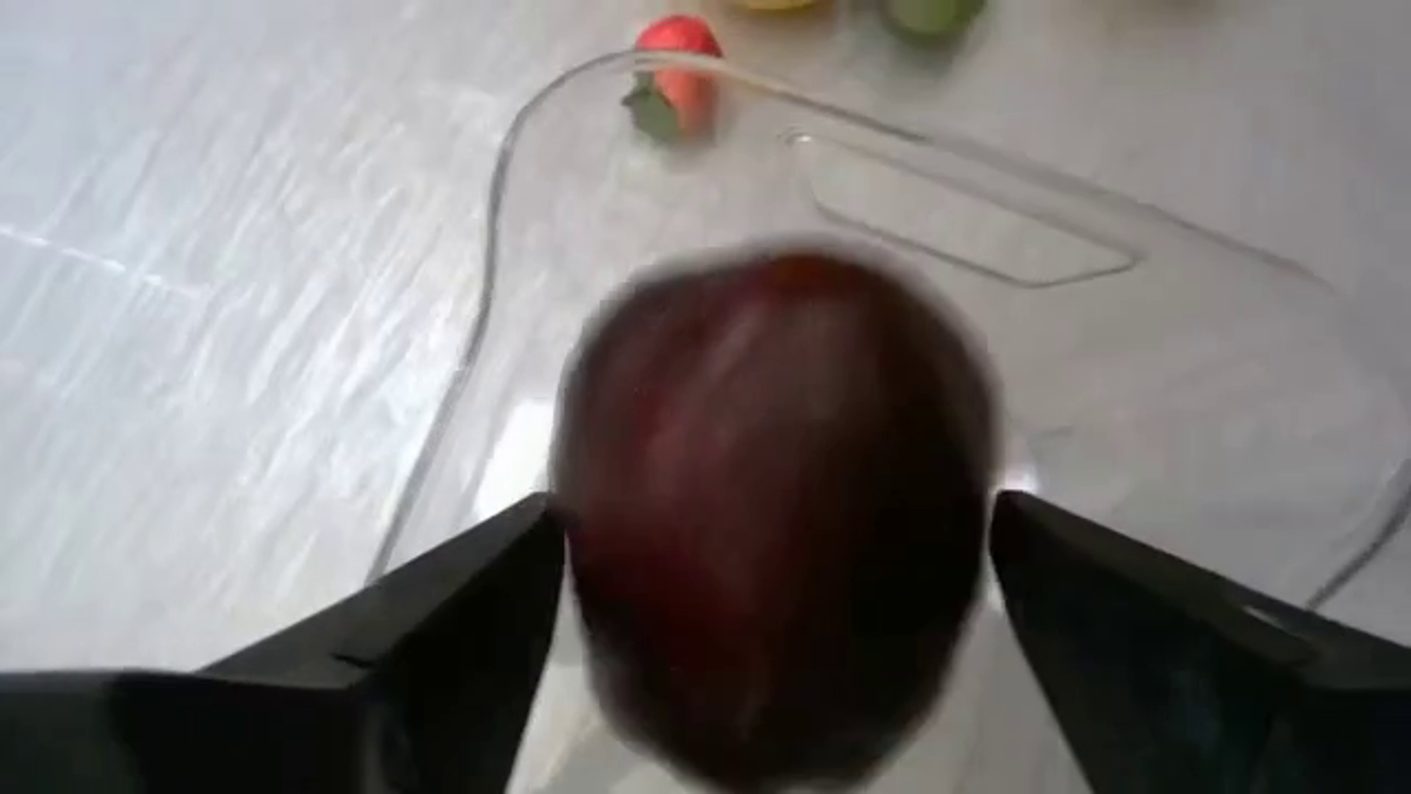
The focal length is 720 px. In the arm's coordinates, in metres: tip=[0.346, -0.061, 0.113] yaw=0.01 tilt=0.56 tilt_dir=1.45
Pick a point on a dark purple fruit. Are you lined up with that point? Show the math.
Dark purple fruit: pixel (777, 451)
Spot straight below the gripper: (778, 528)
Error right in the picture ≈ -0.005 m
Error up in the picture ≈ 0.007 m
Picture right, in the arm's axes = (cos(yaw), sin(yaw)) = (cos(0.01), sin(0.01)) = (1.000, 0.010)
Picture up, in the arm's axes = (-sin(yaw), cos(yaw)) = (-0.010, 1.000)
Move = error right · picture right + error up · picture up = -0.005 · (1.000, 0.010) + 0.007 · (-0.010, 1.000) = (-0.005, 0.007) m
New position = tip + move = (0.346, -0.061) + (-0.005, 0.007) = (0.341, -0.054) m
Distance to move = √((-0.005)² + 0.007²) = 0.009 m
Lined up (within 0.02 m)? 0.009 < 0.02, so yes
